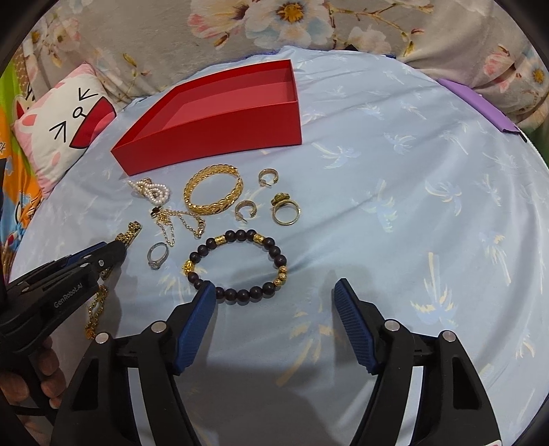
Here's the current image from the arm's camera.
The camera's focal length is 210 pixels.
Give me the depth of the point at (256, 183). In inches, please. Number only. 7.3
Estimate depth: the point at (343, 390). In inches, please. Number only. 3.4
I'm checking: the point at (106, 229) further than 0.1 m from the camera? Yes.
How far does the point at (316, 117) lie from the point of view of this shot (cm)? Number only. 24.2
